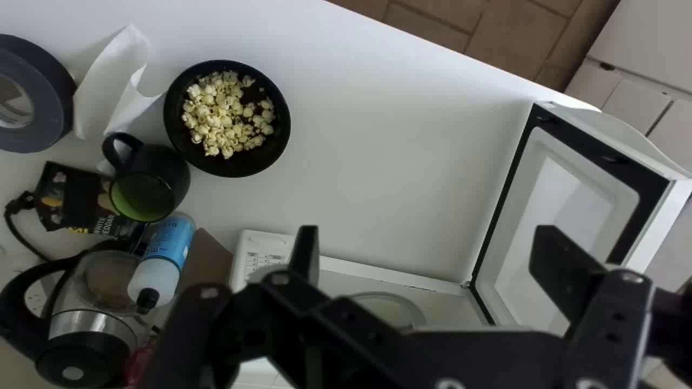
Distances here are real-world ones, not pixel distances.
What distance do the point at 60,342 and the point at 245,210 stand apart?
0.329 meters

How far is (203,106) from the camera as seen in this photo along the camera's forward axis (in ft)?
1.940

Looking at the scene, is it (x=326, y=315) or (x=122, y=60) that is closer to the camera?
(x=326, y=315)

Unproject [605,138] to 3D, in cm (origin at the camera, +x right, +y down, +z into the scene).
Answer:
(36.0, -8.0, 55.4)

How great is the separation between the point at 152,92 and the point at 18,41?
6.58 inches

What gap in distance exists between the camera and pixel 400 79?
0.640 m

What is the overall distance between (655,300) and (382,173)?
2.030ft

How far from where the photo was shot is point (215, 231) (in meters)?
0.750

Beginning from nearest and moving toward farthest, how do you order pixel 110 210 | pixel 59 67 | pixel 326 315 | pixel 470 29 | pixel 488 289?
pixel 326 315 → pixel 59 67 → pixel 110 210 → pixel 488 289 → pixel 470 29

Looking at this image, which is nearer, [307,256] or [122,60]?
[307,256]

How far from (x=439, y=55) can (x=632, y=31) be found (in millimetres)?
1295

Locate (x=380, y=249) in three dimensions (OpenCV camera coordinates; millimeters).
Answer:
(68, 112, 824)

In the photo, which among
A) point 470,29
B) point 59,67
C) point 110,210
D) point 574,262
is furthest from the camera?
point 470,29

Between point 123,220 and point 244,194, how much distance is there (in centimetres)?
20.0

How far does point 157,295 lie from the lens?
1.847 ft

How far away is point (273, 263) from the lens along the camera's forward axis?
68.3 cm

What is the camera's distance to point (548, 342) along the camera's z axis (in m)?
0.092

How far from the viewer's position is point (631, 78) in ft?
4.691

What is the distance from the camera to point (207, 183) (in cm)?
69.5

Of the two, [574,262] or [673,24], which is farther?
[673,24]

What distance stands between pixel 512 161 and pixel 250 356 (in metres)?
0.725

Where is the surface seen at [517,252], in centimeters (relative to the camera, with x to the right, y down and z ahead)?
(31.5, 10.4, 73.8)

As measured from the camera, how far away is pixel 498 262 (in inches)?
30.73
